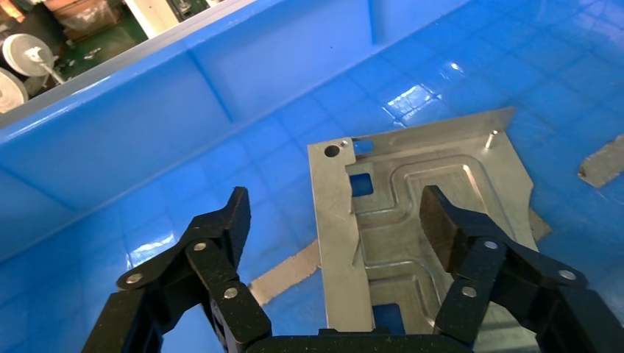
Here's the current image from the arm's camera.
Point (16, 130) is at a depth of 22.6 centimeters.
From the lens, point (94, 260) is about 27.2 centimeters away.
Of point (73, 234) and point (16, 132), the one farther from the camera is point (73, 234).
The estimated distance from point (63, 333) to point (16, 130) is 15.5 centimeters.
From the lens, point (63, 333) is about 24.2 centimeters away.
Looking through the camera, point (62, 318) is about 24.9 centimeters away.
